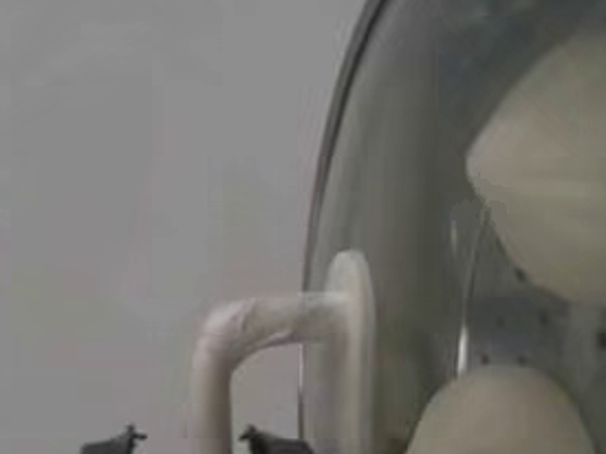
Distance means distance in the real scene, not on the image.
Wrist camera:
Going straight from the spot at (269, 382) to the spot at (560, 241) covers 30.4 centimeters.
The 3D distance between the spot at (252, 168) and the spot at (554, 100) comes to 29.7 centimeters.
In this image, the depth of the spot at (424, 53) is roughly 25.2 centimeters.
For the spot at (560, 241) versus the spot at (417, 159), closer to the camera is the spot at (560, 241).
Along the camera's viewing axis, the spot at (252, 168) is 48.8 centimeters out.
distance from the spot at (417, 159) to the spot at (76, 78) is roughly 26.8 centimeters
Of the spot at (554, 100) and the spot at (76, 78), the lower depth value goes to the spot at (554, 100).
